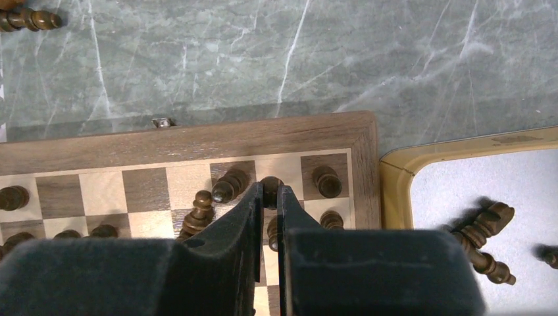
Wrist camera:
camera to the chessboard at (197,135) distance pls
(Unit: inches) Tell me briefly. Close to 8 inches.
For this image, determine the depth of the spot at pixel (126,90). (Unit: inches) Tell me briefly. The depth is 8 inches.
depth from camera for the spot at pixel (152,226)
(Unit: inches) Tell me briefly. Looks like 8 inches.
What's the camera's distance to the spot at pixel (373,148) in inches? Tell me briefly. 7 inches from the camera.
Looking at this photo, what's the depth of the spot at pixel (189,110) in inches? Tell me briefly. The spot at pixel (189,110) sits about 8 inches away.
